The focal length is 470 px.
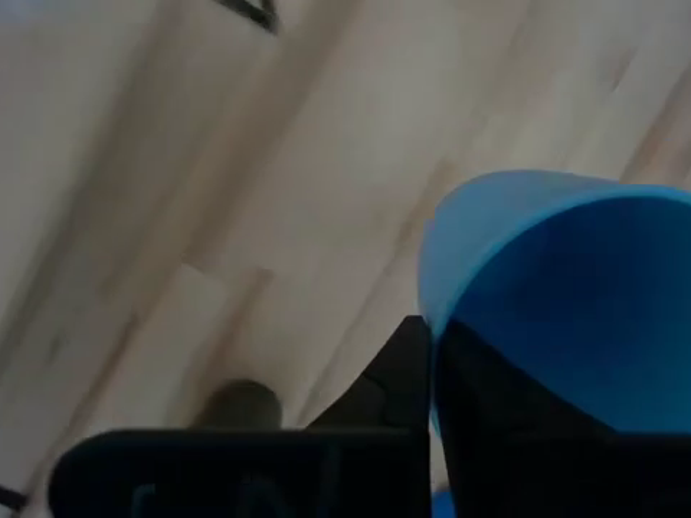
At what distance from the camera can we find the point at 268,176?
35.6cm

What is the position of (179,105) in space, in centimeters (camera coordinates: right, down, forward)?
(-11.8, -11.0, 34.8)

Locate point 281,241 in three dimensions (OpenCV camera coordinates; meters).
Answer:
(-0.048, -0.014, 0.361)

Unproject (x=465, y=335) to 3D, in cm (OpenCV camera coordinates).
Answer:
(2.4, 1.5, 9.1)

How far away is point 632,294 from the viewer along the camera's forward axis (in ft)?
0.421

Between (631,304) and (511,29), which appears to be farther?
(511,29)

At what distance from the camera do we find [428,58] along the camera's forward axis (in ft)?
1.147

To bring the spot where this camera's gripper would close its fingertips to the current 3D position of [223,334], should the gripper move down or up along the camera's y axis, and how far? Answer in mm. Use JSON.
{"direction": "down", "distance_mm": 38}

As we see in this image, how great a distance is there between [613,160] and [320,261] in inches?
9.98

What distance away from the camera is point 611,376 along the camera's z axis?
125 millimetres

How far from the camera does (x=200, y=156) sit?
1.156 feet

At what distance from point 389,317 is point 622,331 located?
24.7 cm

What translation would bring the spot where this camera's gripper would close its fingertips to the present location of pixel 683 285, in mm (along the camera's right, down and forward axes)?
(67, -13, 4)

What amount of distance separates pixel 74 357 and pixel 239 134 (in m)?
0.207

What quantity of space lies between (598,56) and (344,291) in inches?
10.85

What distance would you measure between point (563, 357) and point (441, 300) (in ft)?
0.235

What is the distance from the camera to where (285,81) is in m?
0.348

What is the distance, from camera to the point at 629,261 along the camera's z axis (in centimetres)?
12.8

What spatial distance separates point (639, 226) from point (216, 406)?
13.03 inches

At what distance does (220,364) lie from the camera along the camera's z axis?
37.1 centimetres

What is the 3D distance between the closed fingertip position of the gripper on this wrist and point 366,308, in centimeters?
26.2

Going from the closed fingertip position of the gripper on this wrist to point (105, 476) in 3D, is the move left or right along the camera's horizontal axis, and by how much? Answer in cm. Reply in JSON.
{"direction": "left", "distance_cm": 3.9}

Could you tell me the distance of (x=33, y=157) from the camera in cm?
34.8

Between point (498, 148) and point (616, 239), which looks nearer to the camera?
point (616, 239)
